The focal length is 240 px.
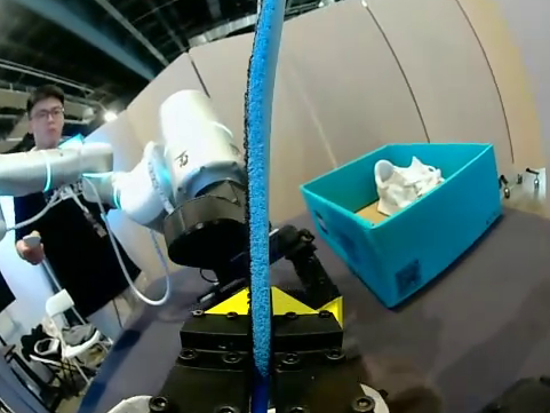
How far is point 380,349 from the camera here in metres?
0.246

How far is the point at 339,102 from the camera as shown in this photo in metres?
1.628

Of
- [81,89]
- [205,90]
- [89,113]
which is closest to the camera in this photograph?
[205,90]

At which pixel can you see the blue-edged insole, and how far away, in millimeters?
(264, 148), 76 millimeters

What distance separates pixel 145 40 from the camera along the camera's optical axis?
434.2cm

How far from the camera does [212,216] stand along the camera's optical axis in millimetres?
172

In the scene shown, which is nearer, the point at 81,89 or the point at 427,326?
the point at 427,326

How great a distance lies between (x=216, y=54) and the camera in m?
1.384

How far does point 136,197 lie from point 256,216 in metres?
0.300

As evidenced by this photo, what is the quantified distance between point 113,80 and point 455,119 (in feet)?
23.488

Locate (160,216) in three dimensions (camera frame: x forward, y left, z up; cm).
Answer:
(31.7, 16.3, -1.6)

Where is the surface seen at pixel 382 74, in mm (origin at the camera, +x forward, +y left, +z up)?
(1481, -818, 973)

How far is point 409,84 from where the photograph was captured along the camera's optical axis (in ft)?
4.762

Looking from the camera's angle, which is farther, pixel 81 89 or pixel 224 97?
pixel 81 89

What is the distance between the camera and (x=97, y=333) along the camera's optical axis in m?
1.215

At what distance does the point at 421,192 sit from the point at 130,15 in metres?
6.273

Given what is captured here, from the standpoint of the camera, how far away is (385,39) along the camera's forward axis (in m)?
1.359

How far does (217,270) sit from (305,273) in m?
0.088
